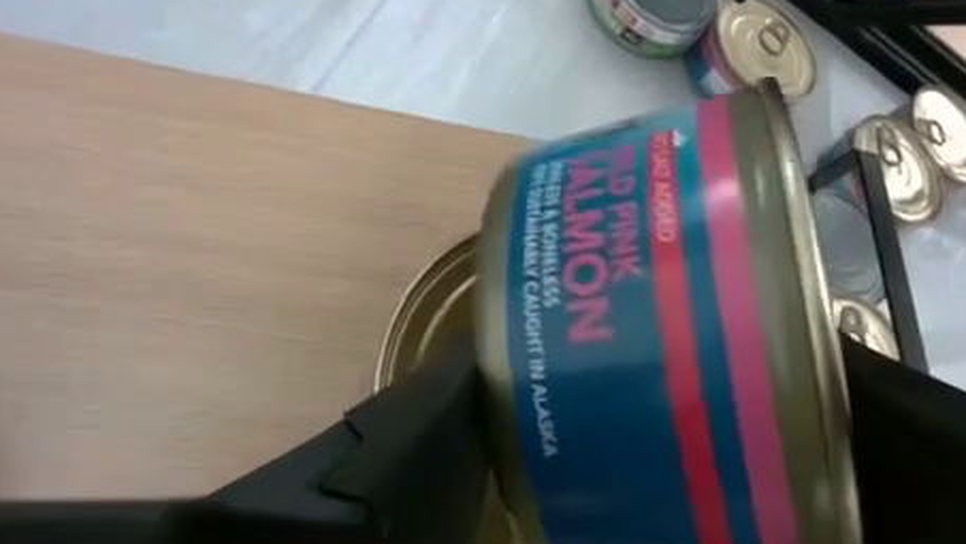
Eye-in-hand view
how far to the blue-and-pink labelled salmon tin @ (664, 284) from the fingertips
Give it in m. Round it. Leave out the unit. 0.03
